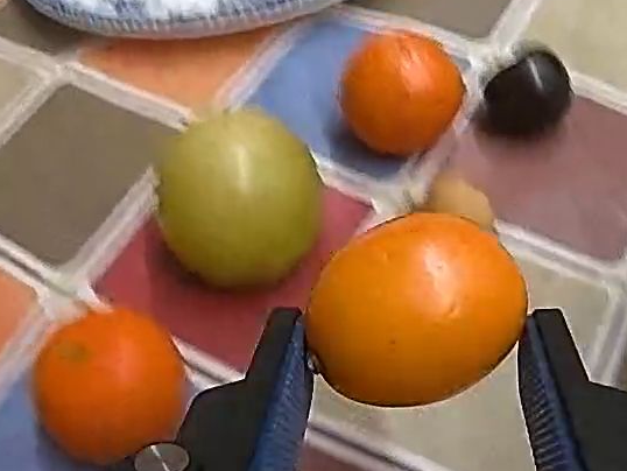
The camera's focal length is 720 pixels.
Which is longer when measured in real life, the orange near (420, 304) or the green-yellow fruit near (238, 189)?
=> green-yellow fruit
Is the green-yellow fruit near (238, 189) farther from the camera than the orange near (420, 304)? Answer farther if so, closer if not.
=> farther
The green-yellow fruit near (238, 189) is the destination. Which way should the orange near (420, 304) be pushed: left or right?
=> left
Given the orange near (420, 304), is the green-yellow fruit near (238, 189) down or up from it in the picture?
=> up
